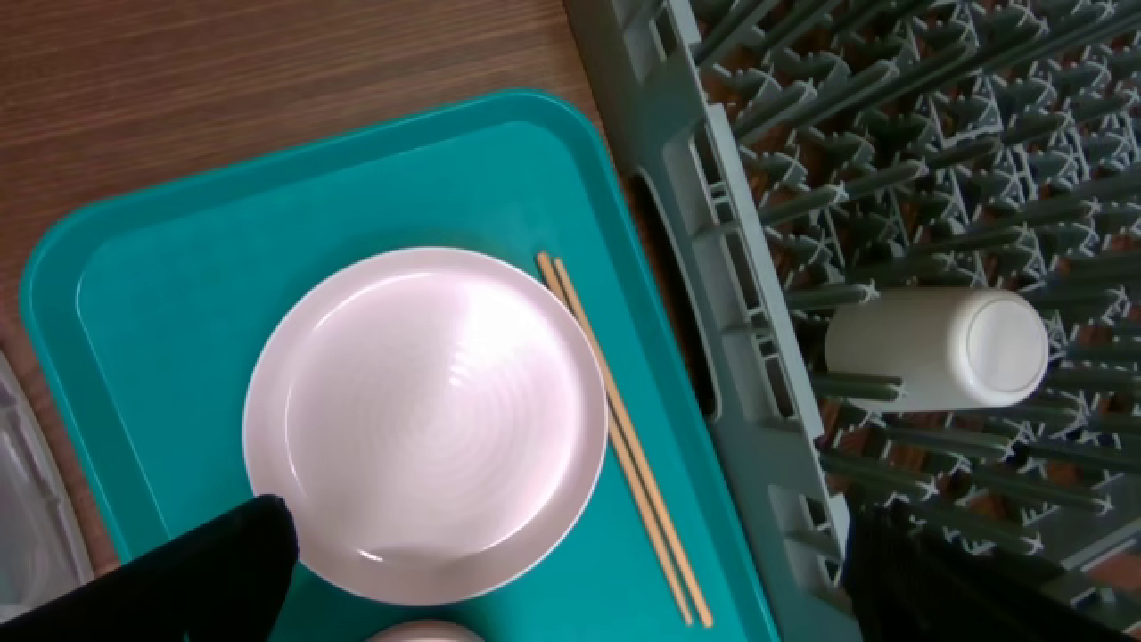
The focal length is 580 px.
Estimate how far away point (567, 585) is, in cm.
33.7
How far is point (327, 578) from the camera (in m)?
0.29
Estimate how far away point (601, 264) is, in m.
0.35
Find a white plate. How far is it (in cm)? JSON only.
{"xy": [425, 428], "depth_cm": 31.9}
